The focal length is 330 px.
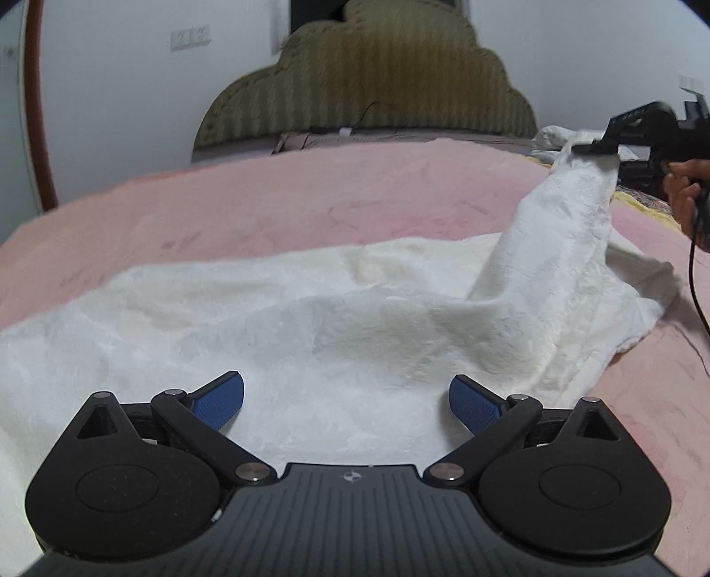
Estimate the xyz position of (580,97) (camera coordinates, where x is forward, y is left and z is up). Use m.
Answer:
(1.423, -1.460, 1.291)

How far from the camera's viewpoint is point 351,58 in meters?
1.257

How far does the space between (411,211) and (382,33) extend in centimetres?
147.1

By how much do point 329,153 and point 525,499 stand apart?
0.706m

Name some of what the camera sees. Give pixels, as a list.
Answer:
- pants (311, 320)

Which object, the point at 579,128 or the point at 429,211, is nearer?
the point at 429,211

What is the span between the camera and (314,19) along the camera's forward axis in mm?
1163

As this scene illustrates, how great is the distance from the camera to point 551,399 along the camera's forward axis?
135 mm

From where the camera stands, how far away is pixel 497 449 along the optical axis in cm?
6.8

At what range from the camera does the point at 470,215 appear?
1.237 ft

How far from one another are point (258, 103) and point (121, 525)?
5.094 feet

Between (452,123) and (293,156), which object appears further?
(452,123)

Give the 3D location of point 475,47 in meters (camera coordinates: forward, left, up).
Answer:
(1.387, -0.714, 1.457)

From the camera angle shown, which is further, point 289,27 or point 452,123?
point 452,123

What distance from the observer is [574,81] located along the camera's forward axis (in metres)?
1.399

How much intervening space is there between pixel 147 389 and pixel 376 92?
1658 millimetres

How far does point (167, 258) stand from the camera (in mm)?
290

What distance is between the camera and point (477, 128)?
1657 millimetres
